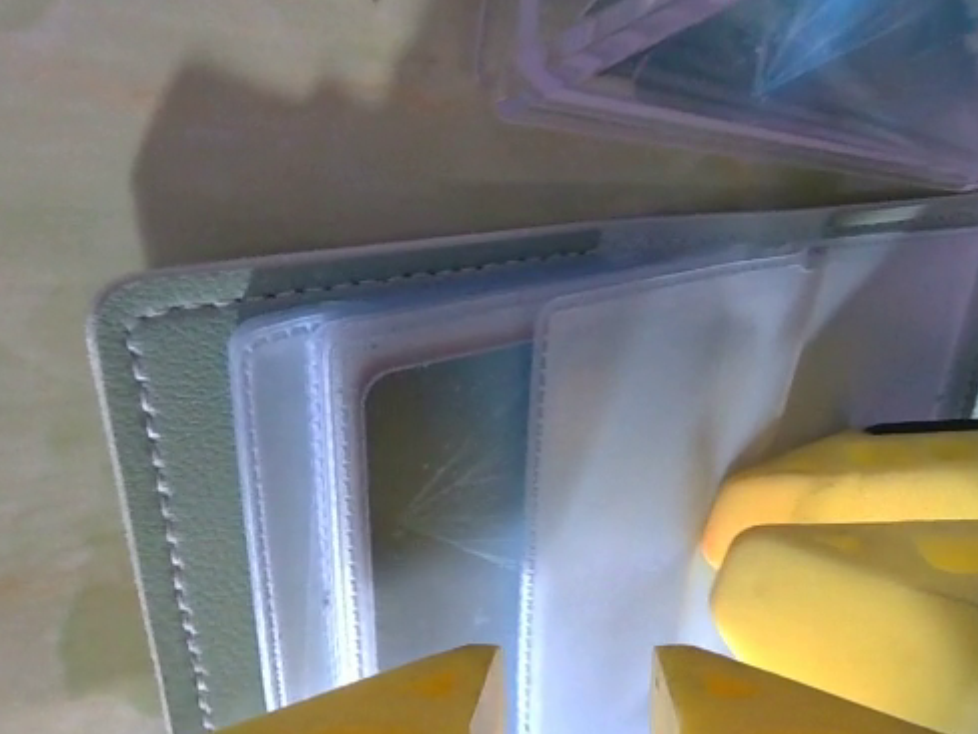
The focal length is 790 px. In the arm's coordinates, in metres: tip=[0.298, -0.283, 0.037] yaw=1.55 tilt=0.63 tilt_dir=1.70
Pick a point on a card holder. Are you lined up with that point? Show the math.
Card holder: at (177, 512)
Where the gripper would land if it went straight down: (514, 573)
Offset right in the picture ~ -0.037 m
Offset up in the picture ~ 0.019 m
Picture right, in the arm's axes = (cos(yaw), sin(yaw)) = (cos(1.55), sin(1.55)) = (0.021, 1.000)
Picture up, in the arm's axes = (-sin(yaw), cos(yaw)) = (-1.000, 0.021)
Move = offset right * picture right + offset up * picture up = -0.037 * (0.021, 1.000) + 0.019 * (-1.000, 0.021) = (-0.020, -0.037) m
Target = tip + move = (0.298, -0.283) + (-0.020, -0.037) = (0.278, -0.320) m
Length of the move = sqrt((-0.020)**2 + (-0.037)**2) = 0.042 m
Lined up (within 0.02 m)? 0.042 >= 0.02, so no
